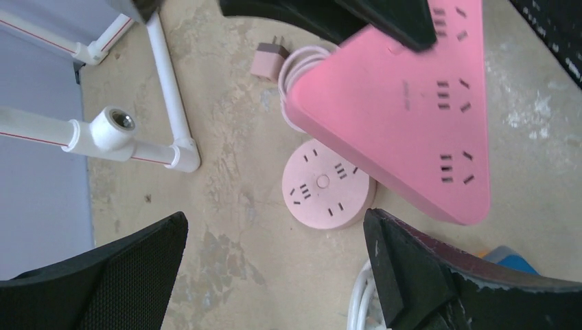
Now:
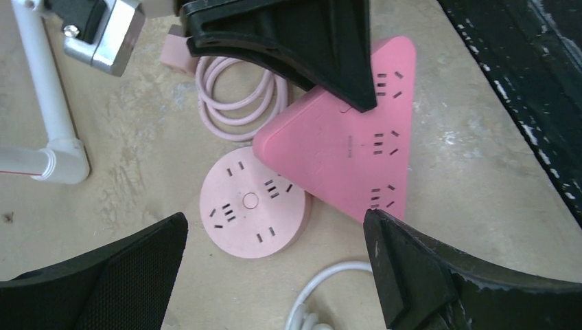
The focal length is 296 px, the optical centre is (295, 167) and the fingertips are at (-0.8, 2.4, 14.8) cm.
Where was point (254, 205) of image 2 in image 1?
[326, 184]
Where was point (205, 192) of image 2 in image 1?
[286, 175]
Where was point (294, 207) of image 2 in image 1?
[360, 186]
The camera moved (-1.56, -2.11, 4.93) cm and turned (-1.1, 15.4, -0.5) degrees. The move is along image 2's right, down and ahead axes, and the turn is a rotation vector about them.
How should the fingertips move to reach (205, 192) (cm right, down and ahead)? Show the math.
Match in image 1: (286, 175)
Lens distortion: small
Without the rotation = (286, 175) rotated by (1.1, -15.4, 0.5) degrees = (204, 169)
Shift in y = 169 - 192 = -23 px
Pixels from centre = 169 - 167 = 2 px
Depth = (focal length · move down - pixels from centre · move ahead) / shift = (296 · (-2.11) - 2 · 4.93) / (-23) = (-624.56 - 9.86) / (-23) = -634.42 / (-23) = 27.6 cm
Right of the camera = (x - centre x) · depth / focal length = (205 - 295) · 27.6 / 296 = -8.4 cm
Down from the camera = (y - centre y) · depth / focal length = (192 - 167) · 27.6 / 296 = 2.3 cm
Offset = (right, down, depth) - fingertips = (-8.4, 2.3, 27.6) - (-0.8, 2.4, 14.8) = (-7.6, -0.1, 12.8) cm
Between the fingers? no
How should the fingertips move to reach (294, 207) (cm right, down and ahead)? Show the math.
Match in image 1: (360, 186)
Lens distortion: small
Without the rotation = (360, 186) rotated by (1.1, -15.4, 0.5) degrees = (279, 180)
Shift in y = 180 - 207 = -27 px
Pixels from centre = 180 - 167 = 13 px
Depth = (focal length · move down - pixels from centre · move ahead) / shift = (296 · (-2.11) - 13 · 4.93) / (-27) = (-624.56 - 64.09) / (-27) = -688.65 / (-27) = 25.5 cm
Right of the camera = (x - centre x) · depth / focal length = (294 - 295) · 25.5 / 296 = -0.1 cm
Down from the camera = (y - centre y) · depth / focal length = (207 - 167) · 25.5 / 296 = 3.4 cm
Offset = (right, down, depth) - fingertips = (-0.1, 3.4, 25.5) - (-0.8, 2.4, 14.8) = (0.7, 1.0, 10.7) cm
Between the fingers? no
